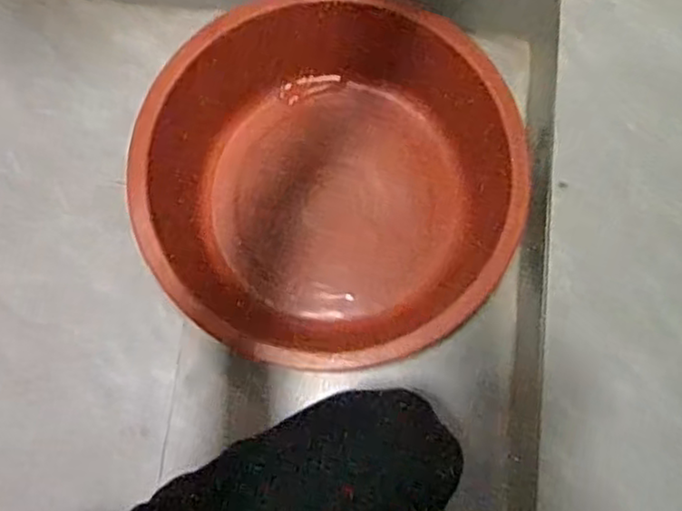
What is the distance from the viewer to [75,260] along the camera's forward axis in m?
0.83

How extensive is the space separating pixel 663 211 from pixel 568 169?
98 mm

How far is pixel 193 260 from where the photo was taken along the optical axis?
2.459ft

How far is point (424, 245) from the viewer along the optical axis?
799 mm

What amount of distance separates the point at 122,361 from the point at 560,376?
473mm

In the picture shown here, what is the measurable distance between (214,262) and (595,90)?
0.42m

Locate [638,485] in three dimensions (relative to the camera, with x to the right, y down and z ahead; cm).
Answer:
(27.2, 20.9, 64.9)

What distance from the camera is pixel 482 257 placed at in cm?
69.1

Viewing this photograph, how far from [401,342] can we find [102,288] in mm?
366

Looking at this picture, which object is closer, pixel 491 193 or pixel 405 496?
pixel 405 496

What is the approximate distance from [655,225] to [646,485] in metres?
0.24

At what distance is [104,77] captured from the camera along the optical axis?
0.84 m

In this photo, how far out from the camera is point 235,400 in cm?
77.1

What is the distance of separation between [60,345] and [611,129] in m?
0.64

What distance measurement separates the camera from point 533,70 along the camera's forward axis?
0.83 metres

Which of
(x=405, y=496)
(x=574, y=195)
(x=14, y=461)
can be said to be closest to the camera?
(x=405, y=496)

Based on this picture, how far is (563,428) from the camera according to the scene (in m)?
0.66

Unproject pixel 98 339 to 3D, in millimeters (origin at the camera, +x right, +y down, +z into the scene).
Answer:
(-275, 95, 816)

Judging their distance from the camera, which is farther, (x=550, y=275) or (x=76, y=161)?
(x=76, y=161)

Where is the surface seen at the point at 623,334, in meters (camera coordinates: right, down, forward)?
(0.266, 0.074, 0.667)

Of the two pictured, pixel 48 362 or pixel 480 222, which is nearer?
pixel 480 222

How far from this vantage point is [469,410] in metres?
0.79

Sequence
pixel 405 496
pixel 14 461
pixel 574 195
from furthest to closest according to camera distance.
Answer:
pixel 14 461 → pixel 574 195 → pixel 405 496
